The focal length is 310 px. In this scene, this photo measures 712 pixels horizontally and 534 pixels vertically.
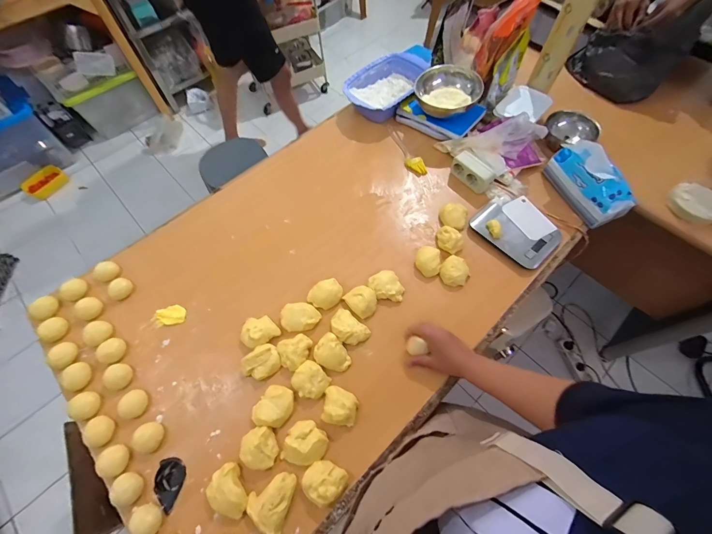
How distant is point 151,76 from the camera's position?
6.083 ft

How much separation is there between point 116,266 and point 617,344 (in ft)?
5.629

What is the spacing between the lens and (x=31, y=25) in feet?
5.228

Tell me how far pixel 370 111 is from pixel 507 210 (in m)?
0.457

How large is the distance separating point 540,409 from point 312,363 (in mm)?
372

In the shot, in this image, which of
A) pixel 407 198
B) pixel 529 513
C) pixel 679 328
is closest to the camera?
pixel 529 513

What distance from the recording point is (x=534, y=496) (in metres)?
0.204

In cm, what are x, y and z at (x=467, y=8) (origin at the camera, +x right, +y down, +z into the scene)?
(33.0, -76.5, 92.1)

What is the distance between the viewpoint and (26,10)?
1.373 m

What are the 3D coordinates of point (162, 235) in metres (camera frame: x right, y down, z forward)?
(-0.467, -0.075, 0.750)

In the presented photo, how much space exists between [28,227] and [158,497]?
6.317 ft

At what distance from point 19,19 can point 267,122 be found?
1.137m

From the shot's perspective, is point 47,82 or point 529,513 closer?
point 529,513

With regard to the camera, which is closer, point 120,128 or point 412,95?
point 412,95

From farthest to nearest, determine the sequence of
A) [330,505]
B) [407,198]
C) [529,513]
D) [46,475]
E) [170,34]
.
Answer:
[170,34], [46,475], [407,198], [330,505], [529,513]

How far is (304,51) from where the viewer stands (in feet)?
6.700

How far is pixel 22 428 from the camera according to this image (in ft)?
3.958

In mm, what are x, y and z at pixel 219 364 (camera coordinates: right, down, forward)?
(-271, 195, 619)

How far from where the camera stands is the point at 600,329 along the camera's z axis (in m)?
1.354

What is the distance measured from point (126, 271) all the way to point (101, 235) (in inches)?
49.74

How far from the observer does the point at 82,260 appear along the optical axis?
1.580 metres

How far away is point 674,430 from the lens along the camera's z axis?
3.925 feet

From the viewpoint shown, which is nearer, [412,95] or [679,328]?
[412,95]
